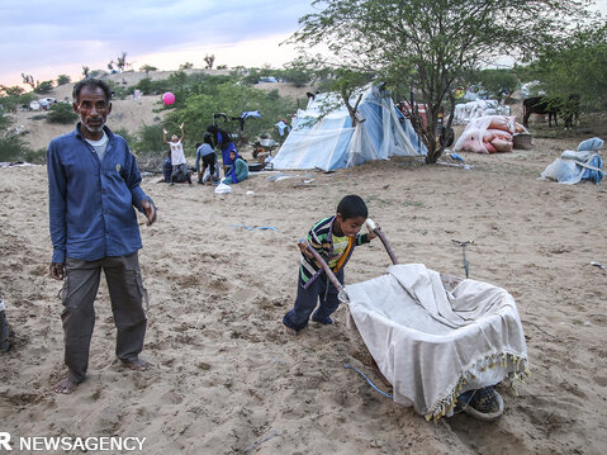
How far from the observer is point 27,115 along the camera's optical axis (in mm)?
29130

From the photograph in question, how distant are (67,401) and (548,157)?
12.9m

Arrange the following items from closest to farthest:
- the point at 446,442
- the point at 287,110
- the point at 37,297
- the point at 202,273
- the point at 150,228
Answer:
1. the point at 446,442
2. the point at 37,297
3. the point at 202,273
4. the point at 150,228
5. the point at 287,110

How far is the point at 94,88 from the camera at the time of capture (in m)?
2.29

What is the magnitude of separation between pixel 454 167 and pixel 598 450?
8.50 m

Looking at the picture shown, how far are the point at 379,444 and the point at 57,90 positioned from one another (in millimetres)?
52263

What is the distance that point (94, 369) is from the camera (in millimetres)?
2621

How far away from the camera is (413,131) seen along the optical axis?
12.7 m

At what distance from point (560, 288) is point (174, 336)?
3.45 metres

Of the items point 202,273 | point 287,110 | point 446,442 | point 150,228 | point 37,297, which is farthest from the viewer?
point 287,110

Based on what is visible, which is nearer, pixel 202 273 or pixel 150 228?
pixel 202 273

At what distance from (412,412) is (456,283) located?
0.97m

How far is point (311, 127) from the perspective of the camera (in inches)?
460

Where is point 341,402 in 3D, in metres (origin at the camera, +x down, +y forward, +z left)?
(1.01, 2.42, -0.22)

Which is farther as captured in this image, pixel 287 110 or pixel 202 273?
pixel 287 110

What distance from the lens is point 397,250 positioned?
5.06 metres

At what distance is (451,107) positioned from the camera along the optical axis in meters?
10.0

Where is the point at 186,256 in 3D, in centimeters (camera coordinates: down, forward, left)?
(34, 483, 133)

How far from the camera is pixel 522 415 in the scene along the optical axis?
2282 millimetres

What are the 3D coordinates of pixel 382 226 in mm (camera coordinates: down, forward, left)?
(-16, 6192, -1148)

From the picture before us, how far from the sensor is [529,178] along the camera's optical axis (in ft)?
28.5

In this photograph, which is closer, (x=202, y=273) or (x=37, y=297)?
(x=37, y=297)

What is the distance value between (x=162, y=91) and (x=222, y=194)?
28.5 meters
